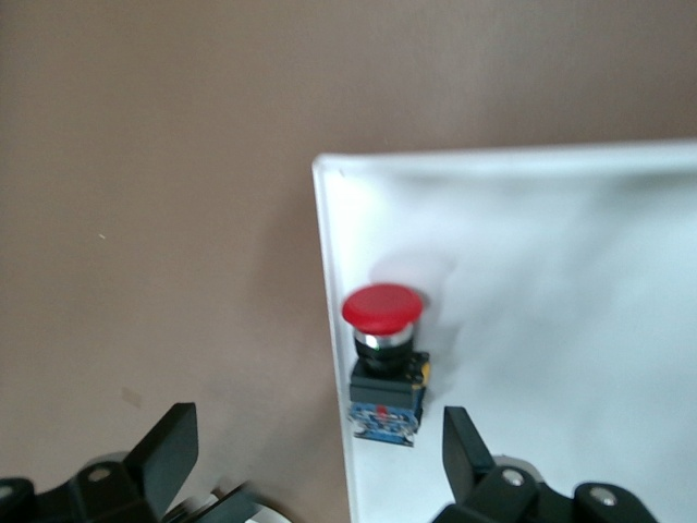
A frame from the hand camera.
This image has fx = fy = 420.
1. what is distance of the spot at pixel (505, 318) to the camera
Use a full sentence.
Relative to the camera, the spot at pixel (505, 318) sits at a depth of 25.0 cm.
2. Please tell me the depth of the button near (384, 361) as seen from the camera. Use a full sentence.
In this image, the depth of the button near (384, 361) is roughly 20.7 cm.
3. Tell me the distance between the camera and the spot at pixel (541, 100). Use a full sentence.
Seen from the camera, the spot at pixel (541, 100) lies at a depth of 28.9 cm.
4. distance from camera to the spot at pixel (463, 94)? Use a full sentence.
The range from the camera to the spot at pixel (463, 94) is 30.2 cm.
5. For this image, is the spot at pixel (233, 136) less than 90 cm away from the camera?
yep
